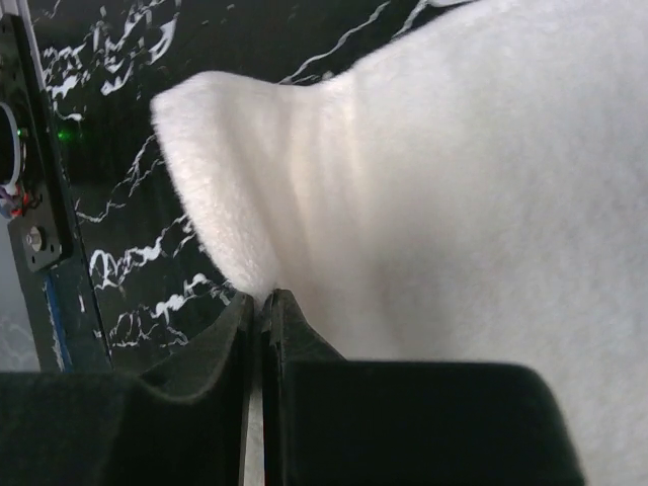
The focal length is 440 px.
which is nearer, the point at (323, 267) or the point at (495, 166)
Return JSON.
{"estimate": "point at (495, 166)"}
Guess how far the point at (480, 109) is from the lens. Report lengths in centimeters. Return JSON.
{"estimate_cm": 13.1}
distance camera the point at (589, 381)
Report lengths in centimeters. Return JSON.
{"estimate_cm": 11.9}
